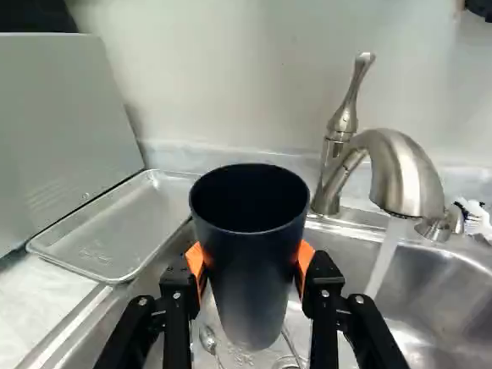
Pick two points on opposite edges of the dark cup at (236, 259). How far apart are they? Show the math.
Physical size ≈ 13.6 cm
Opposite edges: (223, 326), (256, 164)
Size in pixels = √((256 - 223)² + (326 - 164)²) = 165 px
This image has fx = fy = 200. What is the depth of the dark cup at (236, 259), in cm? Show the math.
Depth = focal length · physical size / size in pixels = 200 · 13.6 / 165 = 16.5 cm
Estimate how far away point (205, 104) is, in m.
0.474
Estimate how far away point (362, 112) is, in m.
0.393
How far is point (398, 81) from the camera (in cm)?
35.0
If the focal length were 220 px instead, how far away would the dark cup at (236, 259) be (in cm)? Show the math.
Depth = focal length · physical size / size in pixels = 220 · 13.6 / 165 = 18.1 cm
